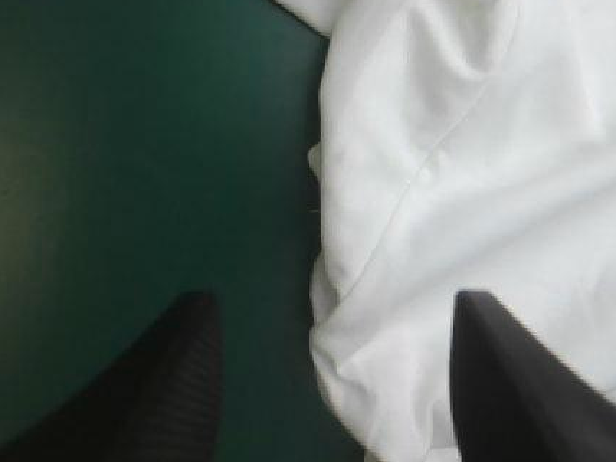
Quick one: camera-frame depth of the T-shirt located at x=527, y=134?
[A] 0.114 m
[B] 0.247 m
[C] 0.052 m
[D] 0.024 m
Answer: B
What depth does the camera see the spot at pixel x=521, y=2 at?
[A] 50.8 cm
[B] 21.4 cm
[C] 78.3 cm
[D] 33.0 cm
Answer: B
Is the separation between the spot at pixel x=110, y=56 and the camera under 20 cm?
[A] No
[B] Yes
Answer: A
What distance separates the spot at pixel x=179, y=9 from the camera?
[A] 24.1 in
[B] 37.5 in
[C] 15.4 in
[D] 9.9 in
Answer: D
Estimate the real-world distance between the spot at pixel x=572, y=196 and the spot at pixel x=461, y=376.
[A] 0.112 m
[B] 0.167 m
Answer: B
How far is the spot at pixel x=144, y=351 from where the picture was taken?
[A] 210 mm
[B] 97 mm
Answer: B
